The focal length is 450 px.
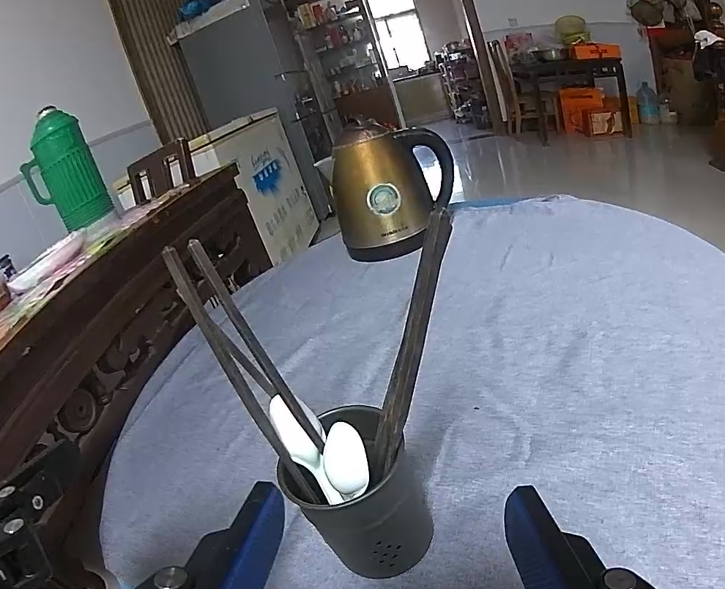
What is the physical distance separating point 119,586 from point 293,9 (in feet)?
16.359

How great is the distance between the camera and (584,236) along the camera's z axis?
2.029 ft

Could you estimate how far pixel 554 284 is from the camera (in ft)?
1.729

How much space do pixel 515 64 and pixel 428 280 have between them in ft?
14.196

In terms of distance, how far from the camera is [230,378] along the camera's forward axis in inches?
9.53

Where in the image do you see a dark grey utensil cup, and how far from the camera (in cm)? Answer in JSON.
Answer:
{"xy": [376, 518], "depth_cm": 23.1}

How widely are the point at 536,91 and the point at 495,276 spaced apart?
150.37 inches

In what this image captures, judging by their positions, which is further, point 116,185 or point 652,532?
point 116,185

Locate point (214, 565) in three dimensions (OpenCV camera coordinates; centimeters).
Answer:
(-3.2, 5.4, 7.6)

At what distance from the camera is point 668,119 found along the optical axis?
142.76 inches

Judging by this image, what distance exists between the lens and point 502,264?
0.605 metres

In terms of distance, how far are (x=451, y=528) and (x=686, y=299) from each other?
0.381m

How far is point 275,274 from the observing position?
2.739ft

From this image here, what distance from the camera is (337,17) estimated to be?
4081 millimetres

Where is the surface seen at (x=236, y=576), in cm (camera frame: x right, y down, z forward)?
(-2.7, 5.6, 7.5)

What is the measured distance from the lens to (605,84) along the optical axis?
3578mm

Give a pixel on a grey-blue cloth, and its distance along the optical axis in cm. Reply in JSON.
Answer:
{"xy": [601, 368], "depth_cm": 37.6}

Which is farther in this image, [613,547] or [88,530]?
[88,530]

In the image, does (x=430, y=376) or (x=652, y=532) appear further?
(x=430, y=376)
